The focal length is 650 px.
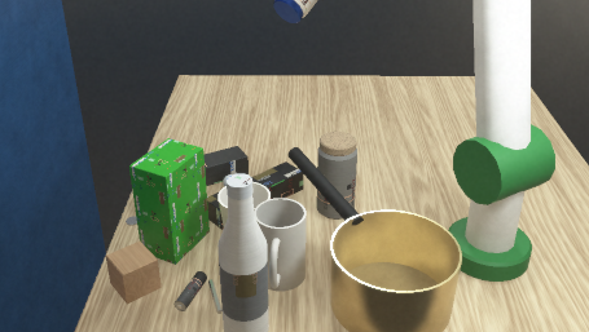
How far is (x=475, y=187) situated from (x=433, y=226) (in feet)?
0.26

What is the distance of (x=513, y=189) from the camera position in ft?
2.87

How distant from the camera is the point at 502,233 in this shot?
3.060 feet

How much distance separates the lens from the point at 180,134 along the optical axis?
4.333 feet

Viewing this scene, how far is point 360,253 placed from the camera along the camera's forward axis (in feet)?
3.16

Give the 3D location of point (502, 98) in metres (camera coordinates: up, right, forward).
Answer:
(0.087, 0.269, 0.845)

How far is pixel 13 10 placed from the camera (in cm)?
124.2

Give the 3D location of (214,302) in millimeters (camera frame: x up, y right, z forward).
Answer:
(-188, -110, 907)

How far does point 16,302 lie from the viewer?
128.9cm

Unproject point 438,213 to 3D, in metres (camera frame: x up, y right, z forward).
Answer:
(-0.079, 0.238, 1.092)

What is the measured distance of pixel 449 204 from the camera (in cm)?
111.4

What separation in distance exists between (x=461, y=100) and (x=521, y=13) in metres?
0.66

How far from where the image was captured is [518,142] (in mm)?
867

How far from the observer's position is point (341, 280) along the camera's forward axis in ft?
2.75
